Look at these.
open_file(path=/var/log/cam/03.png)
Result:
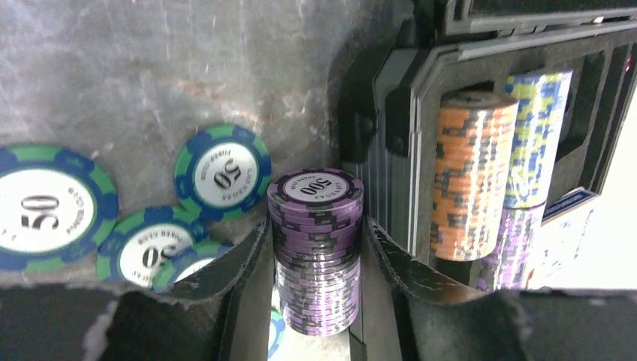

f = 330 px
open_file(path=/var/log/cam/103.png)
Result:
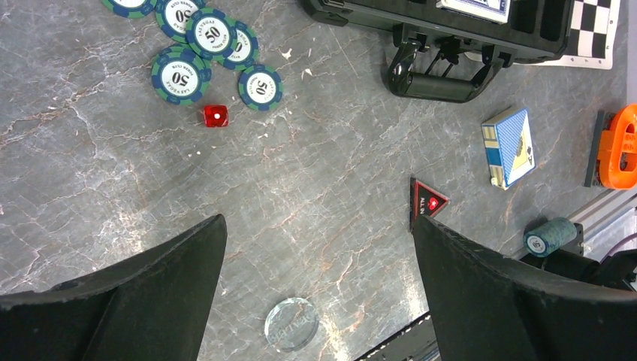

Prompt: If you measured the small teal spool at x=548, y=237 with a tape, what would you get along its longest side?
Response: Roughly 8.2 centimetres.

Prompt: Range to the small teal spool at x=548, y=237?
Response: About 47.3 centimetres from the camera.

